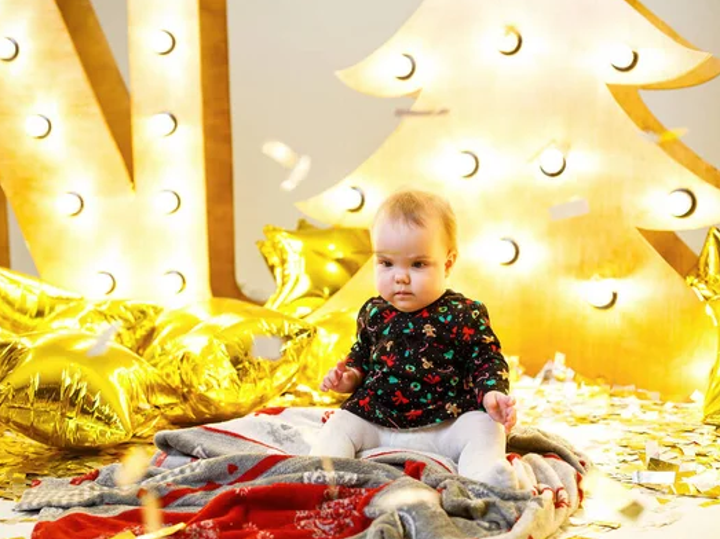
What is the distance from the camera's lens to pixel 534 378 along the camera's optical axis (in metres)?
2.32

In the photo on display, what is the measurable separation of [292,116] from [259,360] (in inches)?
42.8

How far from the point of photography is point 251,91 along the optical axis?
9.34 ft

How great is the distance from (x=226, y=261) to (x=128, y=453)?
3.42ft

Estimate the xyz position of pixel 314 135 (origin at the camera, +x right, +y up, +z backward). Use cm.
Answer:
(-14, 42, -280)

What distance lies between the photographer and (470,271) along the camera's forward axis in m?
2.41

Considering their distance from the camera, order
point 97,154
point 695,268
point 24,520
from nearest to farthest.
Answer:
point 24,520, point 695,268, point 97,154

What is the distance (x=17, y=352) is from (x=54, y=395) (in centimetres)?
19

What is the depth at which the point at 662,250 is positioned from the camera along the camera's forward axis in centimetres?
223

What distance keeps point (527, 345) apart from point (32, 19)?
5.83 ft

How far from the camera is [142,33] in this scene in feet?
8.77

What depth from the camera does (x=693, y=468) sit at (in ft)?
5.05

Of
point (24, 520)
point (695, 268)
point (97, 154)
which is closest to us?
point (24, 520)

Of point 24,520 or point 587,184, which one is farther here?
point 587,184

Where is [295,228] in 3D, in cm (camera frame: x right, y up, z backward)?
(-20, 13, -280)

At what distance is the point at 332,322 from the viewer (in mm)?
2203

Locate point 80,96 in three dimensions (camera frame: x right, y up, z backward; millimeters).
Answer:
(-851, 526, -2718)

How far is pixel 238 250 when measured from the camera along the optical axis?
286 centimetres

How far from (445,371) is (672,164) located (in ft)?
3.12

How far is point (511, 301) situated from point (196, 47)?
1194mm

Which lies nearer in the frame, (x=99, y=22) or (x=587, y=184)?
(x=587, y=184)

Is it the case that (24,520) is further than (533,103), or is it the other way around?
(533,103)

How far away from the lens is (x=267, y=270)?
2.84 meters
